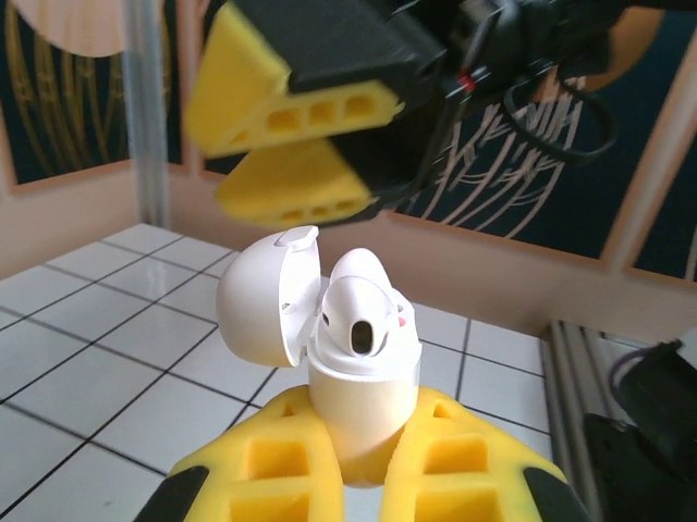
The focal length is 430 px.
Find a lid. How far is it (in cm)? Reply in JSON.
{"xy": [269, 287], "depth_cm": 7.3}
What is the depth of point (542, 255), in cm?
63.9
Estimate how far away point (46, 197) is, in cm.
61.5
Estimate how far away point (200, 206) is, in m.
0.796
